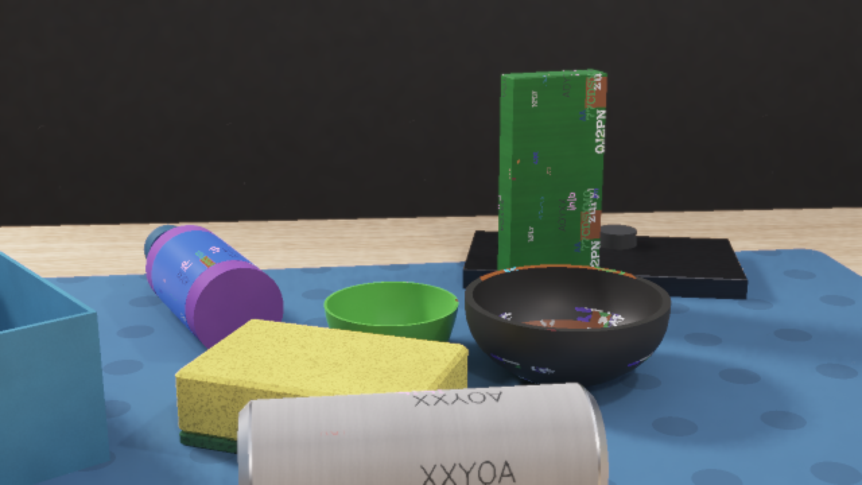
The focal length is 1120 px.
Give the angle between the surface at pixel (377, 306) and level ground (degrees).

73 degrees.

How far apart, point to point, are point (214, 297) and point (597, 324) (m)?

0.203 metres.

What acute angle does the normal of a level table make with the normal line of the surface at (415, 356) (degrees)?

0 degrees.

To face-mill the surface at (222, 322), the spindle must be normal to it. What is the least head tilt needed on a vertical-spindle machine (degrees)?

90 degrees.

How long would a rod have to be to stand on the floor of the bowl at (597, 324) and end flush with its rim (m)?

0.038 metres.

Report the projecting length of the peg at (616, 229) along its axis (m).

0.010 metres.

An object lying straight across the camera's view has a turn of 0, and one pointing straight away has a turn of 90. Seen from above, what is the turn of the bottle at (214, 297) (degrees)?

62 degrees.

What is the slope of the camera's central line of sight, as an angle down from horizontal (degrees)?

16 degrees.

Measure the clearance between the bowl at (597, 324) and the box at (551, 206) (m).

0.037 metres.

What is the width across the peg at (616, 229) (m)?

0.026 metres.

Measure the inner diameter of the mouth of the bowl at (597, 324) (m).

0.095 metres.

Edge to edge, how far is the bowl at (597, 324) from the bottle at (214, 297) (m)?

0.100 metres.

